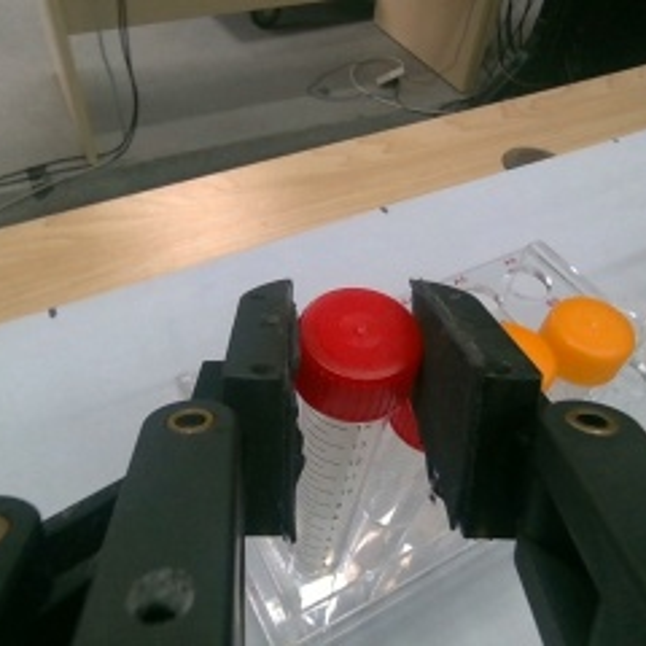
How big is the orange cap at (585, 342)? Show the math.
Real size ≈ 2.0 cm
Opposite edges: (568, 377), (604, 305)
Apparent size = √((604 − 568)² + (377 − 305)²) = 80 px
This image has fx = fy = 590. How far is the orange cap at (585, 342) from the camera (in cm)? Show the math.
Depth = focal length × real size ÷ apparent size = 590 × 2.0 ÷ 80 = 14.8 cm
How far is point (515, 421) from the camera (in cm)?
7.9
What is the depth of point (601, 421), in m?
0.073
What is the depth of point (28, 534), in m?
0.058
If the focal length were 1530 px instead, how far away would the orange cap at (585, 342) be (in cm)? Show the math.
Depth = focal length × real size ÷ apparent size = 1530 × 2.0 ÷ 80 = 38.2 cm
